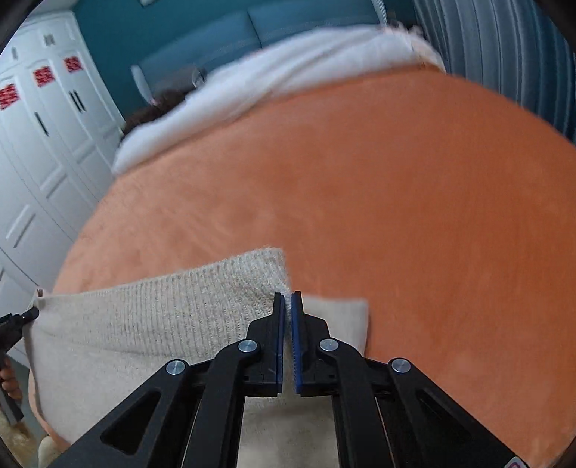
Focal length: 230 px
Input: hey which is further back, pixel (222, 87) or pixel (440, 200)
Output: pixel (222, 87)
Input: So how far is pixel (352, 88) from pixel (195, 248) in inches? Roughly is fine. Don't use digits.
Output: thirty-two inches
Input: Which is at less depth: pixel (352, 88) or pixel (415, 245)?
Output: pixel (415, 245)
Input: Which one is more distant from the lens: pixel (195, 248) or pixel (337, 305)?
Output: pixel (195, 248)
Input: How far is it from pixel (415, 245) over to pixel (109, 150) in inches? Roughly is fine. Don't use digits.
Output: eighty-four inches
